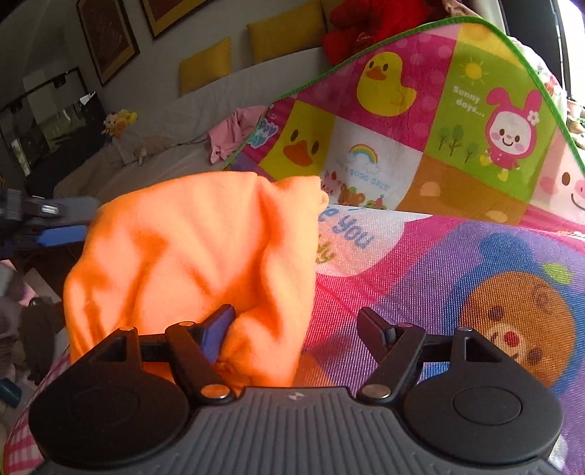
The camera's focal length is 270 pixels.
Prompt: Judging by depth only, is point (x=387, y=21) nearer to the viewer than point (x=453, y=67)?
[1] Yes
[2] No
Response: 2

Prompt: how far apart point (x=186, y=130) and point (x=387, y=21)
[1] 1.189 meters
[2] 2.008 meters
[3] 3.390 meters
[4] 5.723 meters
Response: 1

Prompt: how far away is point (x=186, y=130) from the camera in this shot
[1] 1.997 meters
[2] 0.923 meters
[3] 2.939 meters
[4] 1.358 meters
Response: 4

